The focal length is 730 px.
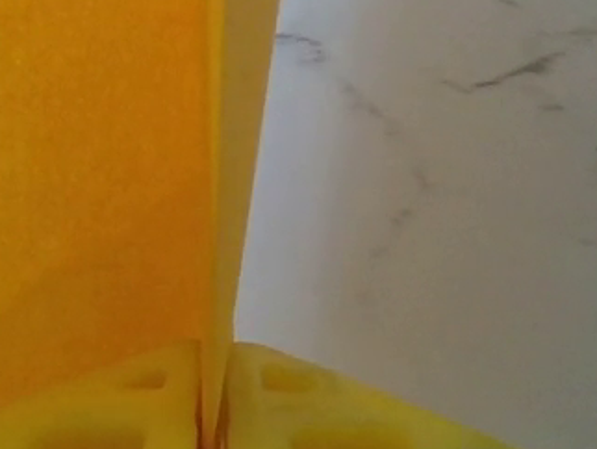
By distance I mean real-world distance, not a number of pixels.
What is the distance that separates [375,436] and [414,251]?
4.8cm

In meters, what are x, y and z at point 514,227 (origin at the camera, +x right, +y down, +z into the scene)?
(0.030, 0.000, 0.109)

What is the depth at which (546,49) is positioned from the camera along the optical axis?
0.347 feet

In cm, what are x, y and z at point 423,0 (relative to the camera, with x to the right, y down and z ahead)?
(2.0, -3.6, 11.6)

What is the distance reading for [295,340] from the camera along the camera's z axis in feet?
0.426

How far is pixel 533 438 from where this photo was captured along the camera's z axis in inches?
4.23

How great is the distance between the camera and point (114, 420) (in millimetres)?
71

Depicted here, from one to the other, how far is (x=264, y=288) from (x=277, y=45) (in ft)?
0.146

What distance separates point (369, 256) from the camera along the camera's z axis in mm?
122

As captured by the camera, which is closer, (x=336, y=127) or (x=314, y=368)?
(x=314, y=368)

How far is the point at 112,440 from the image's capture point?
71mm

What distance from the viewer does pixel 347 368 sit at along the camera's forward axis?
124 mm

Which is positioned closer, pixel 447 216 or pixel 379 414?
pixel 379 414

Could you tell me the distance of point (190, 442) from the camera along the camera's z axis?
0.226 ft

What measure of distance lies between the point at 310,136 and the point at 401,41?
23 millimetres

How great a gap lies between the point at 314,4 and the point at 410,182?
1.46 inches

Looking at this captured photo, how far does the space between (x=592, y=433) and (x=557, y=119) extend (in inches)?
1.65

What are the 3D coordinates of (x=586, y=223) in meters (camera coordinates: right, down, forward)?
(0.038, 0.000, 0.103)

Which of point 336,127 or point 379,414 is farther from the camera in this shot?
point 336,127

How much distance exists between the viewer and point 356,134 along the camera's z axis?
0.404ft

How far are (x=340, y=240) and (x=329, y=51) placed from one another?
3.3 centimetres
